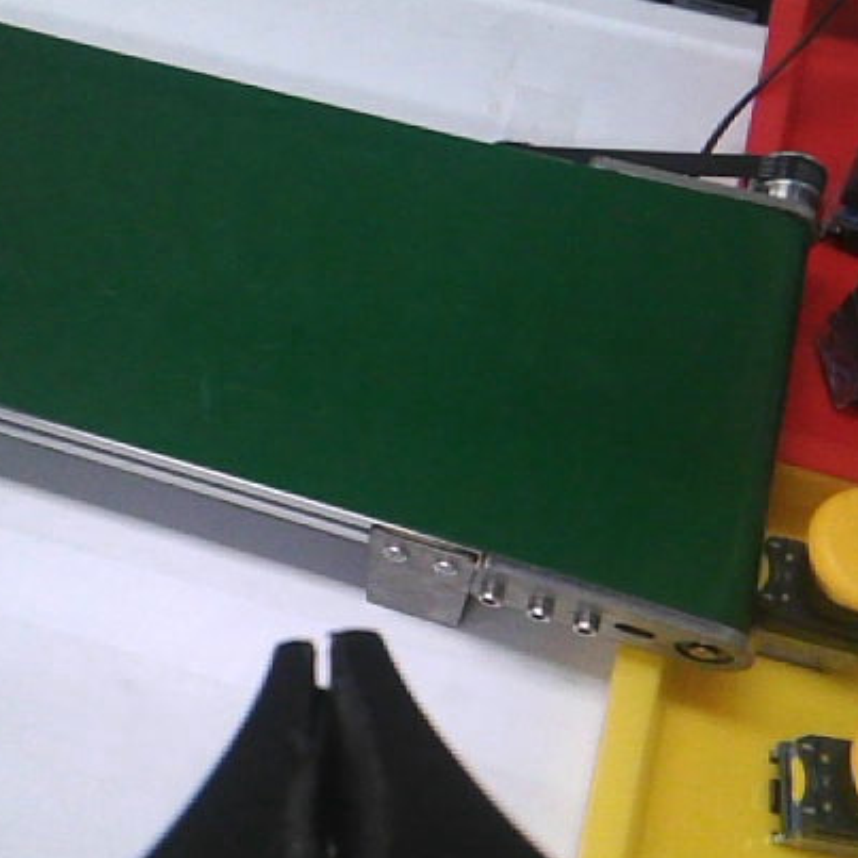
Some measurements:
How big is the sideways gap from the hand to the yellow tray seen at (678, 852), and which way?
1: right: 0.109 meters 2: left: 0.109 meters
1
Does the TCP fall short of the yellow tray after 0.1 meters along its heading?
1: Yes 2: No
1
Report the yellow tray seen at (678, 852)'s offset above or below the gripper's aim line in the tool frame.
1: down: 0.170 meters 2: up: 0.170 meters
1
